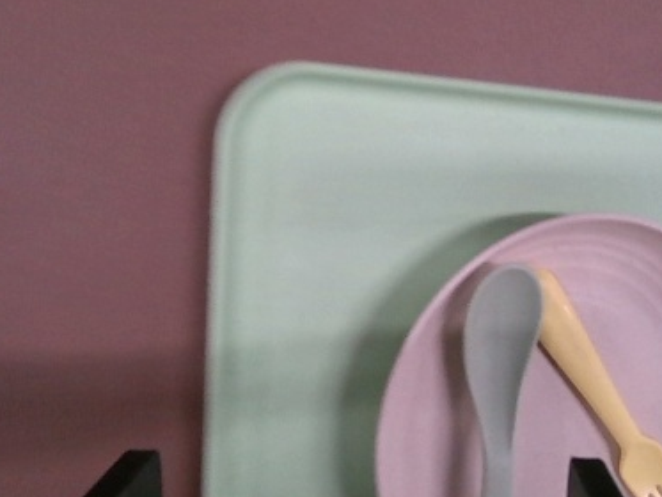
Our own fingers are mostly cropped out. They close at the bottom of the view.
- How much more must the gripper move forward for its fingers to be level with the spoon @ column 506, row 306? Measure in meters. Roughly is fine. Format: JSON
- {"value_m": 0.13}
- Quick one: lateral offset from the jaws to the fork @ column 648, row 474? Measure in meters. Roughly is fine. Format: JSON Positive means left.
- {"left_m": -0.12}
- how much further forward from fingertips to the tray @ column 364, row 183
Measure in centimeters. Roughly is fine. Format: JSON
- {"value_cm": 13}
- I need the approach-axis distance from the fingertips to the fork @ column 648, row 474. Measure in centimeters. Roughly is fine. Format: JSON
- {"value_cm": 16}
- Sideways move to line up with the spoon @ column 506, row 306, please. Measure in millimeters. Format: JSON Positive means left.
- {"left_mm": -51}
